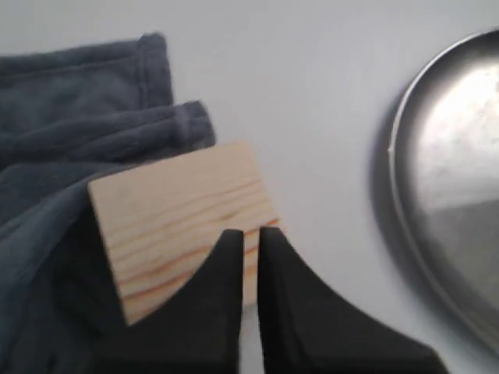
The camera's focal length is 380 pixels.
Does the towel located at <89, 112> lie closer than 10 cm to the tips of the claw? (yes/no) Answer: no
